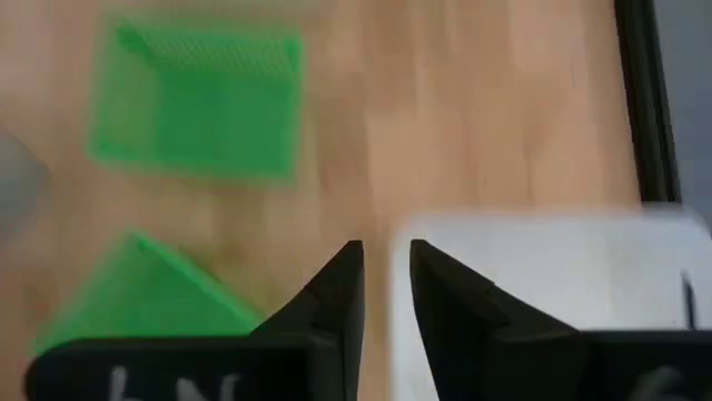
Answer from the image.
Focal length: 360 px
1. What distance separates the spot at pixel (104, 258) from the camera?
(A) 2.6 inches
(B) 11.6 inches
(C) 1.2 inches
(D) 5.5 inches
(B) 11.6 inches
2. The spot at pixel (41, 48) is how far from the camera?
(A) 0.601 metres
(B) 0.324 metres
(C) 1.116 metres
(B) 0.324 metres
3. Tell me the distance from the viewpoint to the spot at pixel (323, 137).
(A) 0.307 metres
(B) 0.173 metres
(A) 0.307 metres
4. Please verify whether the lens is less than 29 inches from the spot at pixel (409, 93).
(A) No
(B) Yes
(B) Yes
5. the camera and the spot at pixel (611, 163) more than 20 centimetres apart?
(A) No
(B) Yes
(B) Yes
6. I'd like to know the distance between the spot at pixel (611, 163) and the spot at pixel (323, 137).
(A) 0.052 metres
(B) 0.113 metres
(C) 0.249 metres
(C) 0.249 metres
